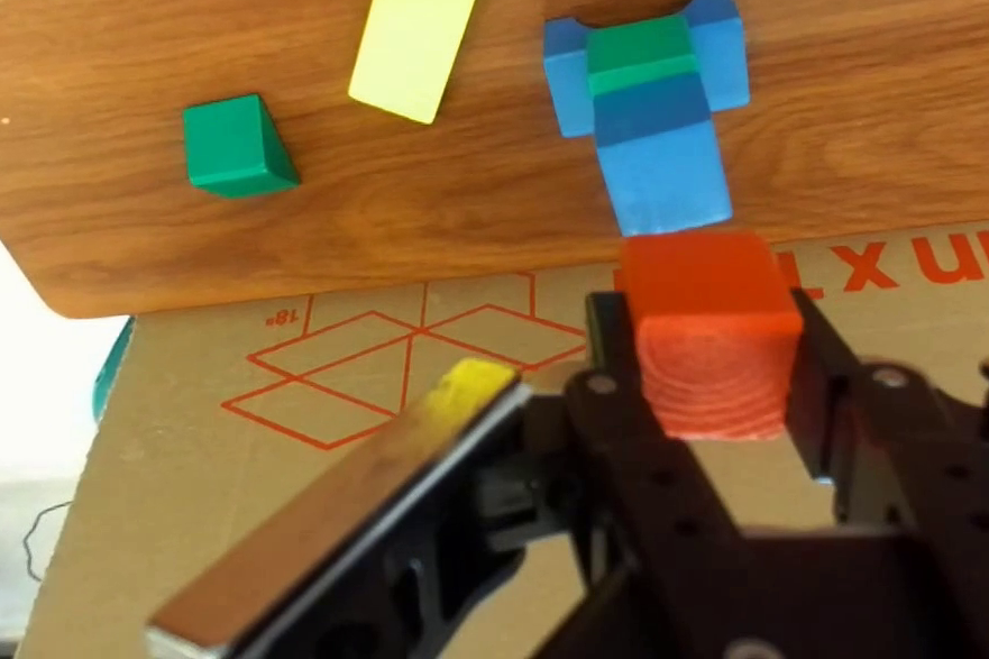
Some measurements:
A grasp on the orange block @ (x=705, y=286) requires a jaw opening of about 1.2 inches.
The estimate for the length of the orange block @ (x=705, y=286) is 1.7 inches.
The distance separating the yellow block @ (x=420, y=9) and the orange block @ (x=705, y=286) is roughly 5.9 inches.
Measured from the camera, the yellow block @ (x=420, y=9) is 10.2 inches away.
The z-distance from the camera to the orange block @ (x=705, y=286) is 6.2 inches.
